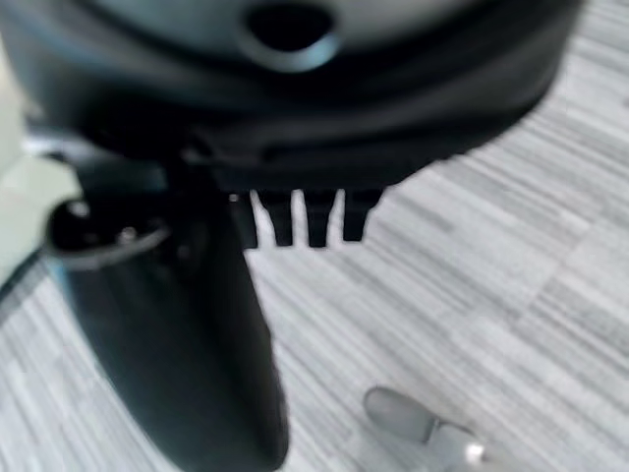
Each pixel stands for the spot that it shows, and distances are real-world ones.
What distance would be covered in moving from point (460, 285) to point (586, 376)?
9.64 inches

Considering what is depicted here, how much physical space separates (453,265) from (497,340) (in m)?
0.156

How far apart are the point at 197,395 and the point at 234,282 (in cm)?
3.0

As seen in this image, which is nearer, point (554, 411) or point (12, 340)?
point (554, 411)

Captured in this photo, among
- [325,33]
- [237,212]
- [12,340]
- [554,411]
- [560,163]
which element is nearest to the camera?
[325,33]

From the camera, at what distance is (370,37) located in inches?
1.81

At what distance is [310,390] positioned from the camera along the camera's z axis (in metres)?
0.609

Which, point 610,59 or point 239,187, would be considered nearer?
point 239,187

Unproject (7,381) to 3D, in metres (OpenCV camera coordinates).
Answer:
(-0.864, 0.381, 0.817)

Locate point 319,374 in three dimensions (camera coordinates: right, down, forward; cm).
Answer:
(1.3, 26.6, 61.3)

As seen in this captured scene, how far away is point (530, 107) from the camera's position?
6.7 centimetres

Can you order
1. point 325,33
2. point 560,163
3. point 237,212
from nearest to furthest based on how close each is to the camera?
point 325,33, point 237,212, point 560,163

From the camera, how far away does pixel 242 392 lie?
0.266 feet

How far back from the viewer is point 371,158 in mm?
65

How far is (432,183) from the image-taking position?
0.667m

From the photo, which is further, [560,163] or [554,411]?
[560,163]

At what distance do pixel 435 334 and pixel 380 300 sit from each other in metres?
0.122

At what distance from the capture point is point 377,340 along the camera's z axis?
23.75 inches

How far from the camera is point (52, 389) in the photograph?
2.545ft

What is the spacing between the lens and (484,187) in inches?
25.12

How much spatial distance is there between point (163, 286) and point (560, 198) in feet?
2.492

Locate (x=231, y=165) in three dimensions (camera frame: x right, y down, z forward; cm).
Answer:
(-1.7, -1.7, 6.2)

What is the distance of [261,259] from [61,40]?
685 mm
